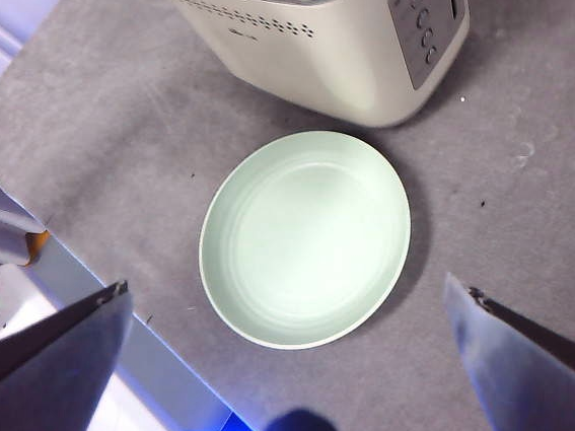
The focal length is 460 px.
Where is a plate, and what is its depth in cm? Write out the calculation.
Position in the image: (305, 236)
Endpoints: (224, 321), (386, 159)
Apparent span = sqrt((386 - 224)**2 + (321 - 159)**2) = 229 px
Real span ~ 19.6 cm
Distance from the camera = focal length * real span / apparent span = 460 * 19.6 / 229 = 39.4 cm
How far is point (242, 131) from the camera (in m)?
0.50
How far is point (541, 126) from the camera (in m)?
0.37
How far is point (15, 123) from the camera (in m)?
0.69
